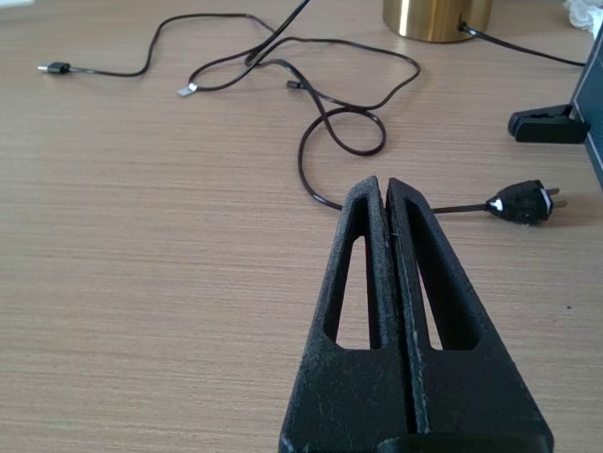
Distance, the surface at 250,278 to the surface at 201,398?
3.4 inches
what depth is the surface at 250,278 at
13.7 inches
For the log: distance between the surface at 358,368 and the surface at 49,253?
13.7 inches
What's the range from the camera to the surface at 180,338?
12.6 inches
